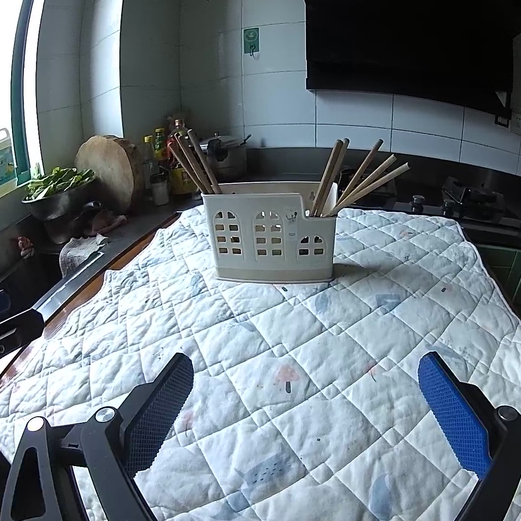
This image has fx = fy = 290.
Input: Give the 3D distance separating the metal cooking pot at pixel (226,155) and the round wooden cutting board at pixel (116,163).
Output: 0.425 metres
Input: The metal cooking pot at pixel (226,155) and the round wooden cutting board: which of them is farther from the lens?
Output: the metal cooking pot
